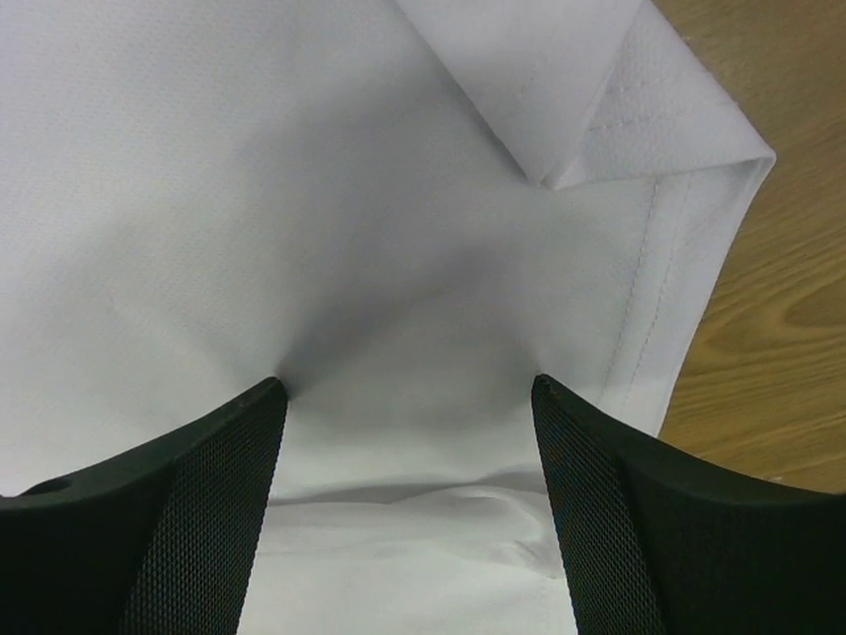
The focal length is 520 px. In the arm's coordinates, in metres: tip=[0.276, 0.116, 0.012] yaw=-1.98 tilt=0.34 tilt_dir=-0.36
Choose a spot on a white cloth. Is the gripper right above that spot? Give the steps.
White cloth: pixel (401, 205)
Going straight down, the gripper lands at: (405, 387)
Gap right in the image: about 0.001 m
Gap up in the image: about 0.054 m
Image right, in the arm's axes = (cos(yaw), sin(yaw)) = (cos(-1.98), sin(-1.98)) = (-0.398, -0.917)
Image up, in the arm's axes = (-sin(yaw), cos(yaw)) = (0.917, -0.398)
Move = gap right * image right + gap up * image up = 0.001 * (-0.398, -0.917) + 0.054 * (0.917, -0.398) = (0.049, -0.022) m
Target = tip + move = (0.276, 0.116) + (0.049, -0.022) = (0.325, 0.094) m
Length of the move = sqrt(0.049^2 + (-0.022)^2) = 0.054 m
Lined up (within 0.02 m)? 0.054 >= 0.02, so no
